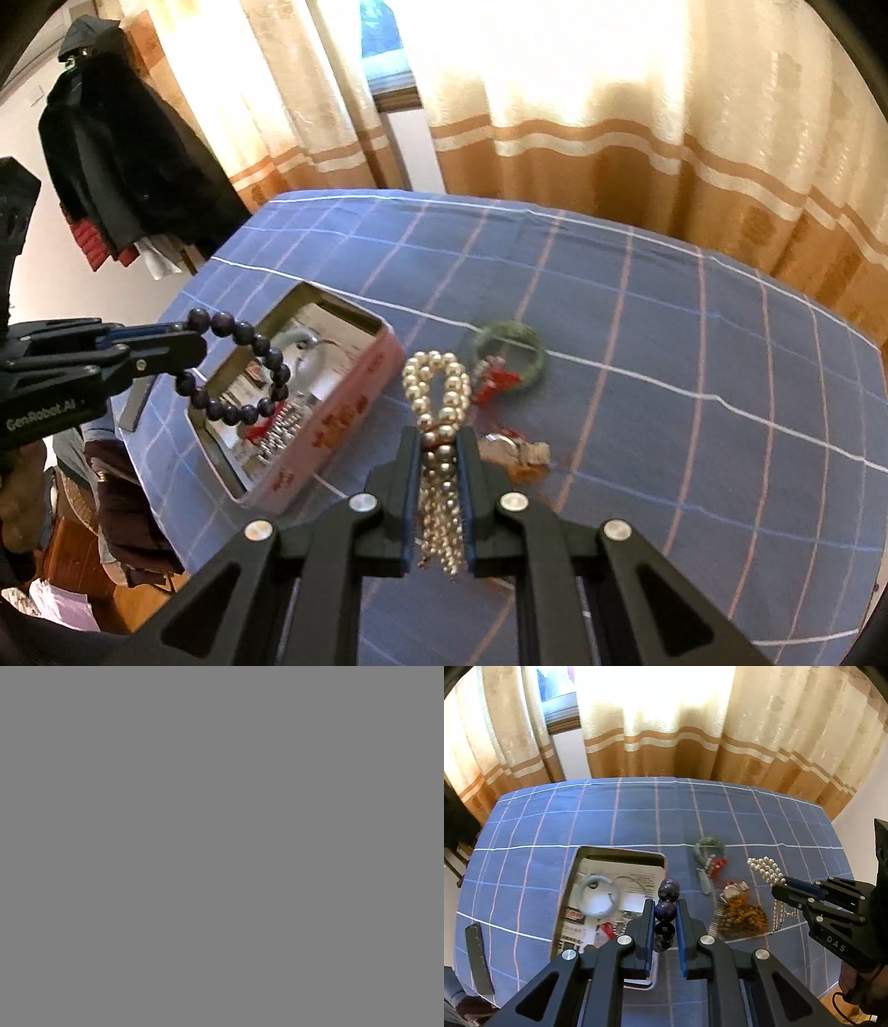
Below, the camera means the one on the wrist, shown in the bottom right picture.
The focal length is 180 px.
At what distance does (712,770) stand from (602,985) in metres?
0.907

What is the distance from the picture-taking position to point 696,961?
6.7 cm

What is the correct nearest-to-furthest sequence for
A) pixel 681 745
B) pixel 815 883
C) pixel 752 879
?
pixel 815 883 < pixel 752 879 < pixel 681 745

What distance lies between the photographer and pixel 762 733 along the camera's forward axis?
23.21 inches

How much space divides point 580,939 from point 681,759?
0.794 metres

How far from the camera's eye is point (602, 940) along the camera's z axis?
0.239 metres

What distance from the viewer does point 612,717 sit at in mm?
570

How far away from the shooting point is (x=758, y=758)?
688 mm

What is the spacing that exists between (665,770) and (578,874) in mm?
635

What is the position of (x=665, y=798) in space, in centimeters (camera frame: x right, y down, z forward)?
(0.1, -11.2, 40.9)

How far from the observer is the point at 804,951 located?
234mm

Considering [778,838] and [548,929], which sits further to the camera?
[778,838]

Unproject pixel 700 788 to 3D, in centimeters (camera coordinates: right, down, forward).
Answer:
(8.7, -14.8, 43.8)

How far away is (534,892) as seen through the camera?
0.265 metres

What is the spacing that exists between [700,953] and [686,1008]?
0.224 meters

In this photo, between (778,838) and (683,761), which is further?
(683,761)

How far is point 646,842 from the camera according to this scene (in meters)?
0.343

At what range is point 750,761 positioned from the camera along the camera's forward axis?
0.719 meters

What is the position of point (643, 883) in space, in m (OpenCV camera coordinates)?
(-0.037, 0.062, 0.296)

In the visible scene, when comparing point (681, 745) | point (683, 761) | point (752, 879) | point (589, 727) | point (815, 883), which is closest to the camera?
point (815, 883)

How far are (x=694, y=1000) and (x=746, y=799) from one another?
464 mm

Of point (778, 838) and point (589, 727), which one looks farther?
point (589, 727)

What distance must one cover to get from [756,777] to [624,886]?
80.0 cm
